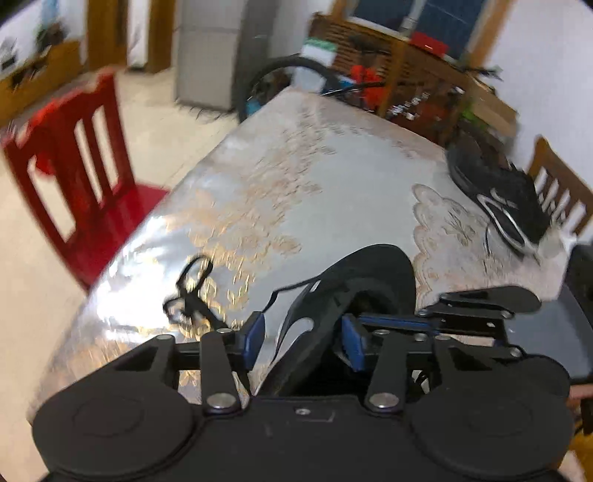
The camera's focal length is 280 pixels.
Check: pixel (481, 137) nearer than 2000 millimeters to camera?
Yes.
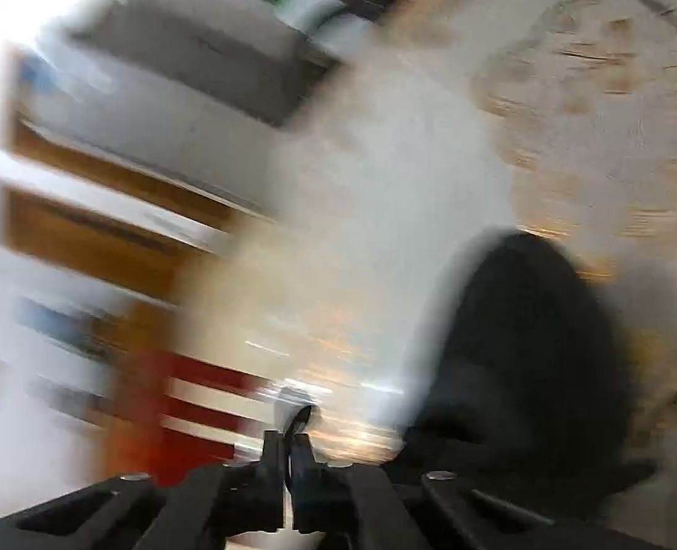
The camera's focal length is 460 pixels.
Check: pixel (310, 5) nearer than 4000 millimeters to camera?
Yes.
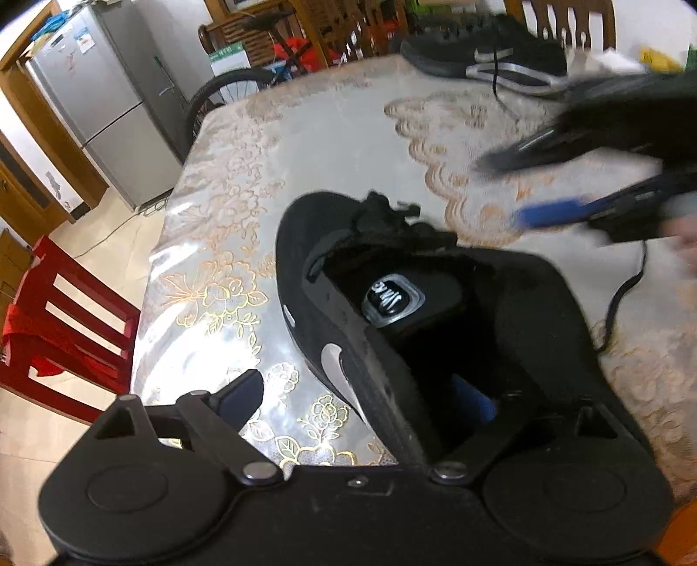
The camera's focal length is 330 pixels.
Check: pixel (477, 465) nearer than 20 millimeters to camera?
No.
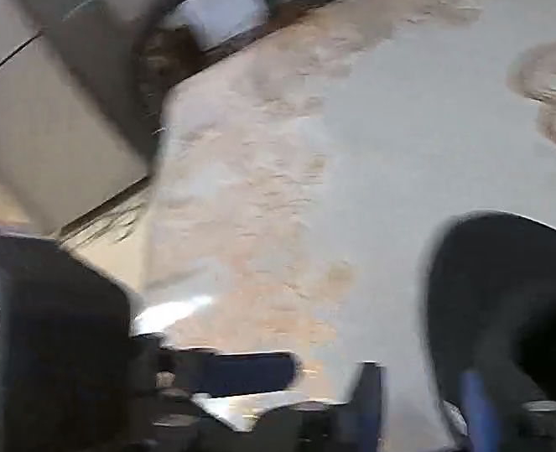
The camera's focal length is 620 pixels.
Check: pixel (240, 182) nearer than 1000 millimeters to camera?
Yes.
